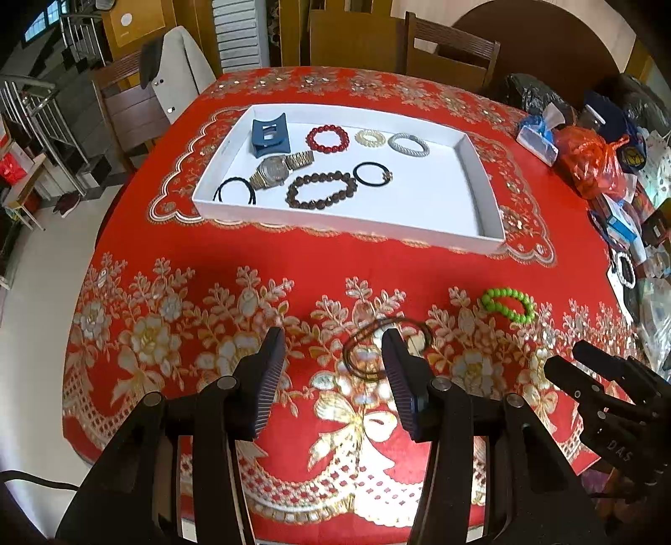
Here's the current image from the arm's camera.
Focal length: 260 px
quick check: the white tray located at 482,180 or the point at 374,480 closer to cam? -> The point at 374,480, it seems.
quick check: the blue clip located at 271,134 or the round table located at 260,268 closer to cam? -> The round table, it seems.
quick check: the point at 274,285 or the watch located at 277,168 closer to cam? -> The point at 274,285, it seems.
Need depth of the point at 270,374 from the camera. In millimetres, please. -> It's roughly 92 millimetres from the lens.
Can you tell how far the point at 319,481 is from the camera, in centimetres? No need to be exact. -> Roughly 16 centimetres from the viewpoint.
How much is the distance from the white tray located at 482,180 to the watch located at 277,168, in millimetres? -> 260 millimetres
